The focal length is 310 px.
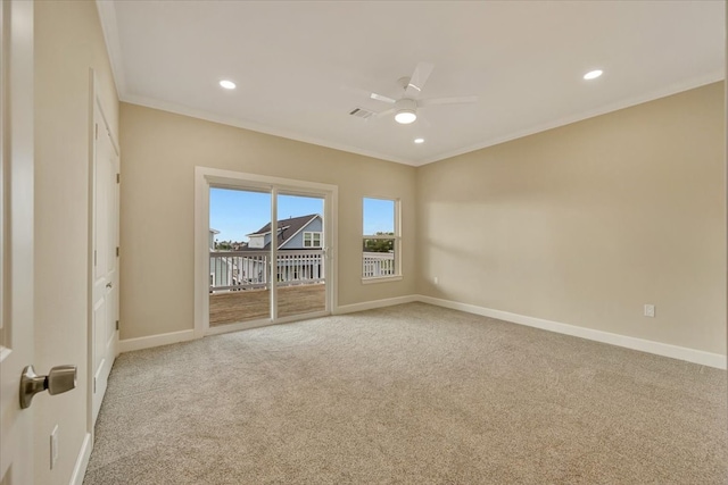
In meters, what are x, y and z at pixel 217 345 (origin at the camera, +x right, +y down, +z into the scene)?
(-1.61, 1.14, 3.43)

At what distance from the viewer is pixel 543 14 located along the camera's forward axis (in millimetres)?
2139

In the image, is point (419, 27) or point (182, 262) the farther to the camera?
point (182, 262)

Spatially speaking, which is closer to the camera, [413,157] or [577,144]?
[577,144]

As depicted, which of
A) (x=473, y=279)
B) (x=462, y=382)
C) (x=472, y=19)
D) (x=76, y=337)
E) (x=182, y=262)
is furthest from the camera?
(x=473, y=279)

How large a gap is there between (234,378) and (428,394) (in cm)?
161

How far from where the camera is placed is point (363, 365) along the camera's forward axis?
9.67 ft

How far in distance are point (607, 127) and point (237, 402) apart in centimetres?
463

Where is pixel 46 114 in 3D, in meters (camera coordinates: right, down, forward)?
(-1.16, -0.47, 1.13)

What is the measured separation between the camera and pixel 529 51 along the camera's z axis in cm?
254

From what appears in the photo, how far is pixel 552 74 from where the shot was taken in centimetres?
288

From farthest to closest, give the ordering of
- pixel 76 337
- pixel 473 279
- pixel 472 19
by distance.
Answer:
pixel 473 279
pixel 472 19
pixel 76 337

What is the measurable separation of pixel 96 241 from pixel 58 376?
1.86 meters

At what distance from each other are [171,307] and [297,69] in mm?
2856

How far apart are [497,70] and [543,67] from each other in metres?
0.38

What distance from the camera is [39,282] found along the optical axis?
106 cm

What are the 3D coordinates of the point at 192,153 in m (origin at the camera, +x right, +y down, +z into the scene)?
(-2.01, -1.04, 3.65)

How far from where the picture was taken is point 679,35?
235 centimetres

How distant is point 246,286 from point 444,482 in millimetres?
3796

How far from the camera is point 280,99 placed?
3.39m

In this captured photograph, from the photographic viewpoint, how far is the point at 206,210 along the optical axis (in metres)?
3.76

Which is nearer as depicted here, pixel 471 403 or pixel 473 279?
pixel 471 403

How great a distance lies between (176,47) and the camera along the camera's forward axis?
2502 mm
